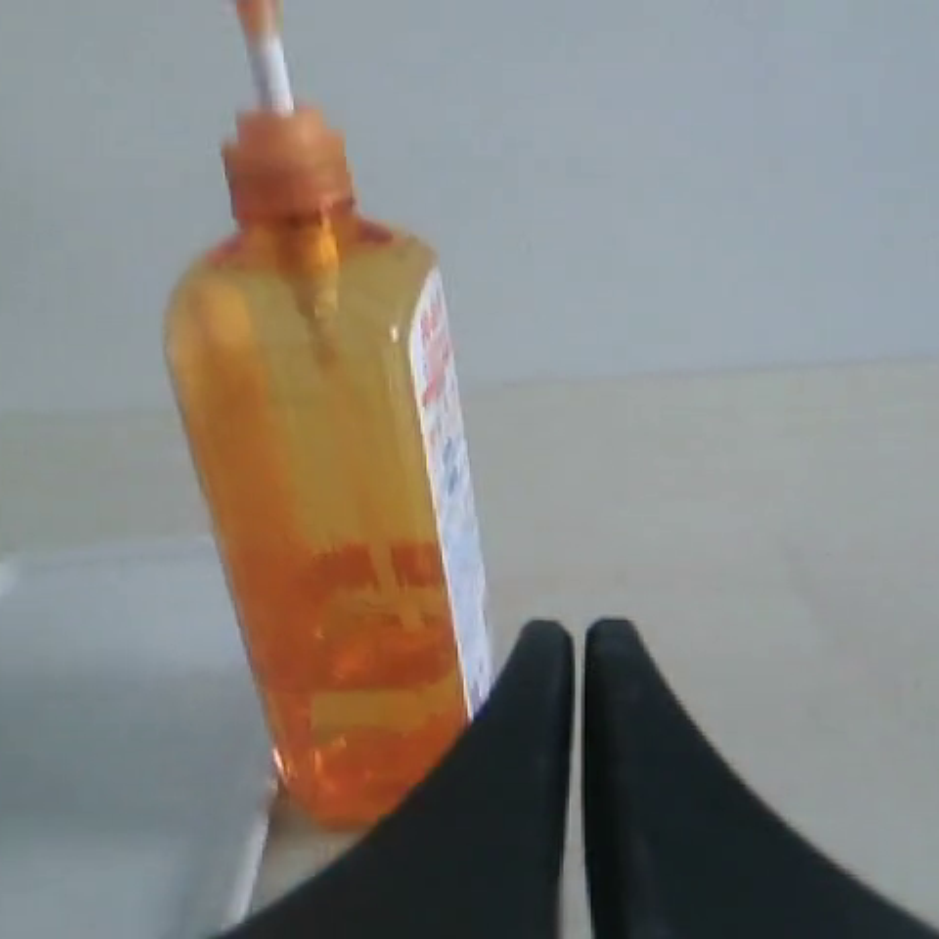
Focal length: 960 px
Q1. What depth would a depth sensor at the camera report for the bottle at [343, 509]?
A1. 30.1 centimeters

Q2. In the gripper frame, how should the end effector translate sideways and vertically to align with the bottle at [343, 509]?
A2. 7.5 centimeters left, then 5.6 centimeters down

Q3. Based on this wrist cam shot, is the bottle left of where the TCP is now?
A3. yes

